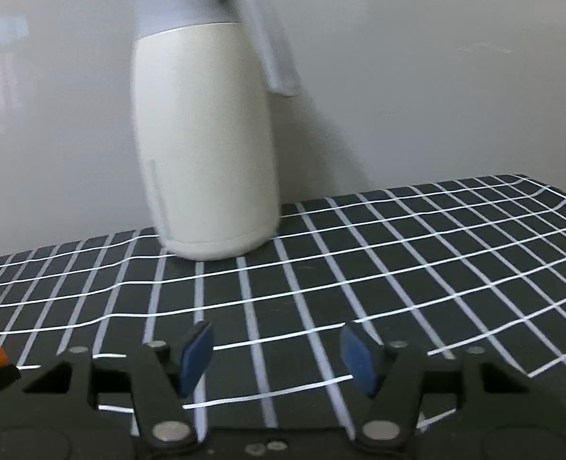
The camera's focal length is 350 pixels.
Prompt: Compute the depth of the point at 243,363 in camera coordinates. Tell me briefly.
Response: 21.0 centimetres from the camera.

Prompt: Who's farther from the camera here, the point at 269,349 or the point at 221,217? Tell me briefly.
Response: The point at 221,217 is the farther one.

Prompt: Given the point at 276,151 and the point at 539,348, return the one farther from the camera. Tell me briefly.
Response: The farther one is the point at 276,151.

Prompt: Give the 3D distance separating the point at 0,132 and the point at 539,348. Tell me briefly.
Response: approx 60.9 centimetres

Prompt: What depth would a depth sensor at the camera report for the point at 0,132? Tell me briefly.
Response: Roughly 35.0 centimetres from the viewpoint.

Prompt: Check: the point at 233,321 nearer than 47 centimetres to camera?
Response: yes

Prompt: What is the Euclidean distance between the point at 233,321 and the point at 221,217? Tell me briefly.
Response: Just about 9.7 centimetres.

